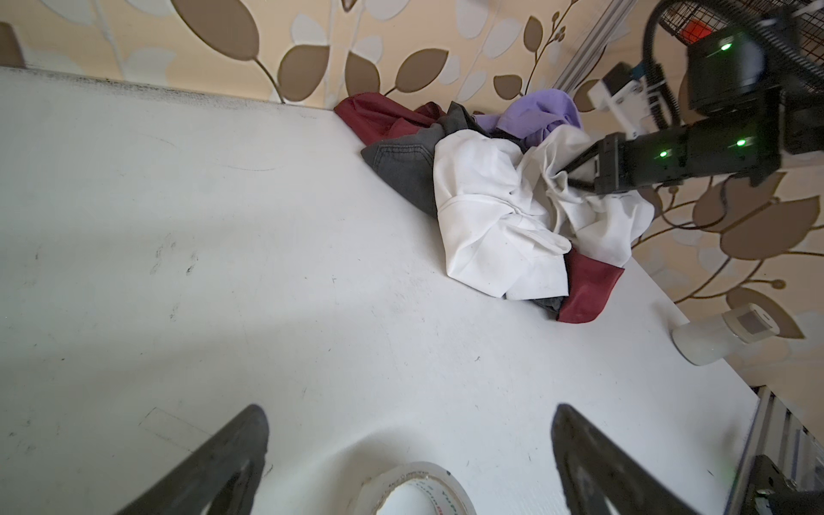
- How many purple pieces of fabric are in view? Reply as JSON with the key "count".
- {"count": 1}
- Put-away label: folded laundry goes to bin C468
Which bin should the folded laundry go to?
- Bin C468
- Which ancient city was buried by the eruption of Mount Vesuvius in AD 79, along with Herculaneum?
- Pompeii was buried by that eruption.
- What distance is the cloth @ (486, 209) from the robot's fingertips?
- roughly 315 mm
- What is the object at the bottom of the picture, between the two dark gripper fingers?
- It is a roll of whitish tape, partly cut off by the edge of the picture.
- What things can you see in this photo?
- There is a pile of clothes or fabric, a black robot arm, a roll of tape, a white cylinder, a white table and leaf-patterned wallpaper.
